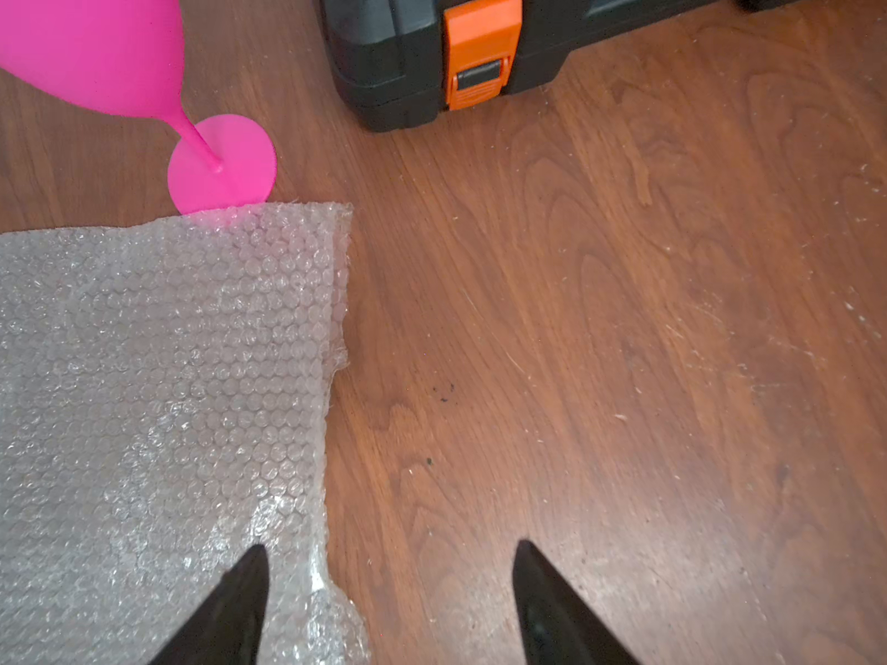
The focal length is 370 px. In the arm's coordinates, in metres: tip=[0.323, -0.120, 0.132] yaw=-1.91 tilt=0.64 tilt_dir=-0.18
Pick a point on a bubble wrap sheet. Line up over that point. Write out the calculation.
Bubble wrap sheet: pixel (101, 372)
Where the gripper would land: (418, 470)
Offset right in the image ≈ -0.198 m
Offset up in the image ≈ 0.053 m
Image right, in the arm's axes = (cos(yaw), sin(yaw)) = (cos(-1.91), sin(-1.91)) = (-0.333, -0.943)
Image up, in the arm's axes = (-sin(yaw), cos(yaw)) = (0.943, -0.333)
Move = offset right × image right + offset up × image up = -0.198 × (-0.333, -0.943) + 0.053 × (0.943, -0.333) = (0.116, 0.169) m
Target = tip + move = (0.323, -0.120) + (0.116, 0.169) = (0.439, 0.049) m
Distance to move = √(0.116² + 0.169²) = 0.205 m
Lined up already (within 0.02 m)? 0.205 ≥ 0.02, so no
